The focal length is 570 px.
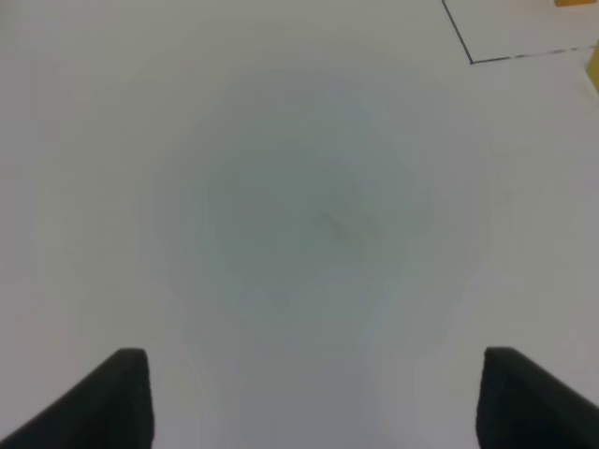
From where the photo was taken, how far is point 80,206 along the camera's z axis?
1.474 ft

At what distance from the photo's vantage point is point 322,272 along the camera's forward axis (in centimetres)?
40.4

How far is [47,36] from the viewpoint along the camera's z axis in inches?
22.62

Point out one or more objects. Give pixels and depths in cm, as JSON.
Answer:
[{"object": "yellow cube", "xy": [593, 70], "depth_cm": 49.0}]

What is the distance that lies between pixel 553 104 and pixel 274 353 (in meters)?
0.316

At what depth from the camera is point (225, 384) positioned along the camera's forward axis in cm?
36.2

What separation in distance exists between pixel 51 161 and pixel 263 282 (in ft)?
0.711

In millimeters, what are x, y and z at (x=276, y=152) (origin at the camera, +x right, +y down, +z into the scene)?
(-18, -57, 470)

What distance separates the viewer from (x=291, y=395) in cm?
35.6

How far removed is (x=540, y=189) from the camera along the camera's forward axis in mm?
435

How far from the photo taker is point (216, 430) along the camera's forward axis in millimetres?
346

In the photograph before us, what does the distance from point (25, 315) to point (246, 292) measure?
0.153 metres

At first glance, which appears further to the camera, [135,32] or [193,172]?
[135,32]

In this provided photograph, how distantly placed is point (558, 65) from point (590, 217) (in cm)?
16.5

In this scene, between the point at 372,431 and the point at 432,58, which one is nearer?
the point at 372,431

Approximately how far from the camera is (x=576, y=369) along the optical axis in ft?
1.170

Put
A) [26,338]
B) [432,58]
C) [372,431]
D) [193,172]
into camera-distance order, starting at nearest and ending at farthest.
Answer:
[372,431]
[26,338]
[193,172]
[432,58]

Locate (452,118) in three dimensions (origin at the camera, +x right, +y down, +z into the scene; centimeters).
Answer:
(12.9, -8.7, 48.1)
